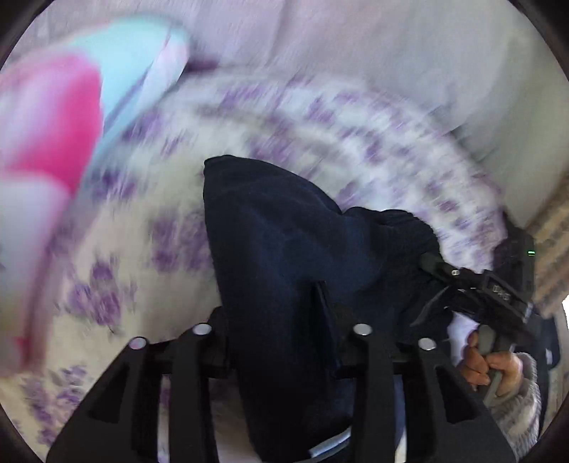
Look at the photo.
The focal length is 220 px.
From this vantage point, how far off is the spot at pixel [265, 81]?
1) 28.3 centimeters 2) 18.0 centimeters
1) 28.3 centimeters

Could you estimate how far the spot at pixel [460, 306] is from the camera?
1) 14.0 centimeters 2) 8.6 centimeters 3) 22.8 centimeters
1) 14.0 centimeters

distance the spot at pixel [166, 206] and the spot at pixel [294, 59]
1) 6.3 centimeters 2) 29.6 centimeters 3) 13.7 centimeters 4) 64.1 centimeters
2) 29.6 centimeters

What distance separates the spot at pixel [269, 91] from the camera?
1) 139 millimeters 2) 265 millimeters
2) 265 millimeters

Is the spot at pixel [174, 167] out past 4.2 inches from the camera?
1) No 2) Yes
2) Yes

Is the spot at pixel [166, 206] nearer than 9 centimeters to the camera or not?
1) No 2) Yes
1) No

